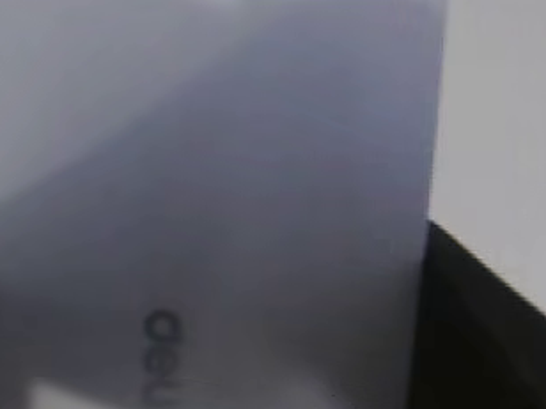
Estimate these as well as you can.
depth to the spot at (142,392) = 11.4 centimeters
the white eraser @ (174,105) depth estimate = 10.2 centimeters
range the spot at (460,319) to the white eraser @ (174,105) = 3.9 centimeters
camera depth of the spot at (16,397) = 11.3 centimeters
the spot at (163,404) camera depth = 11.5 centimeters
